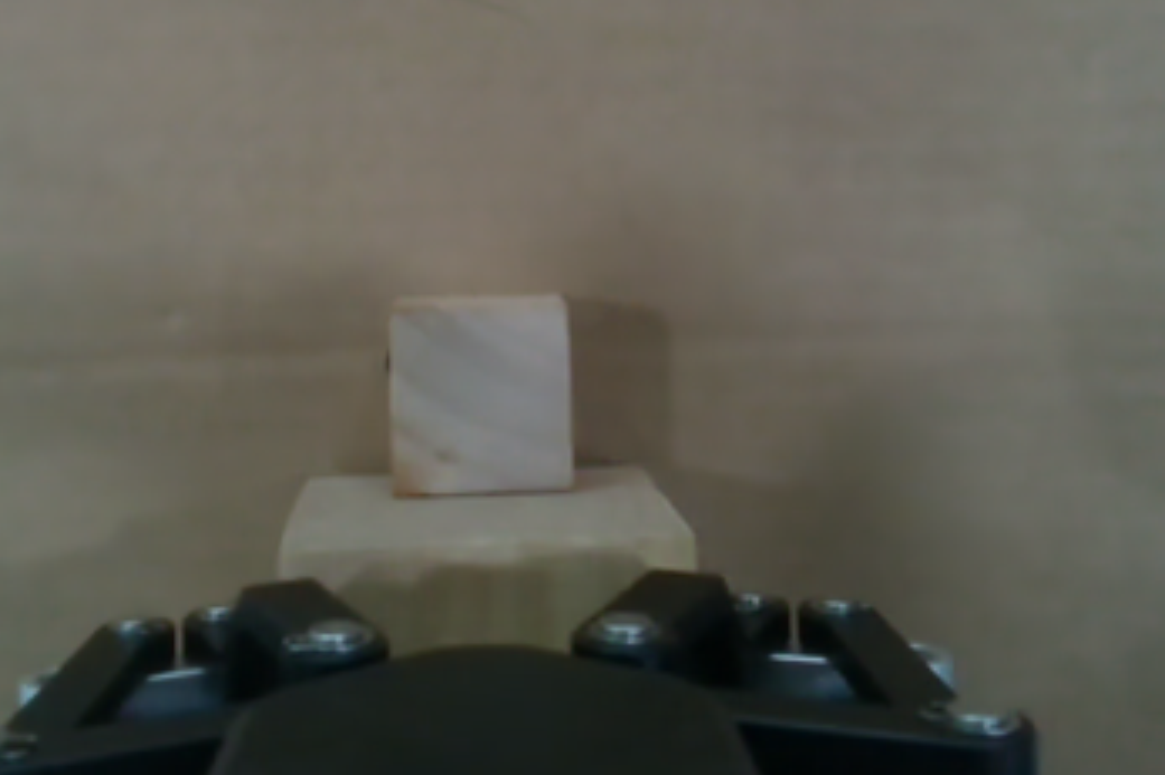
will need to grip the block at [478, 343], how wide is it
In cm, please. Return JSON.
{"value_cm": 2.5}
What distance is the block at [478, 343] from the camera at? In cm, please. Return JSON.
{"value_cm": 21.5}
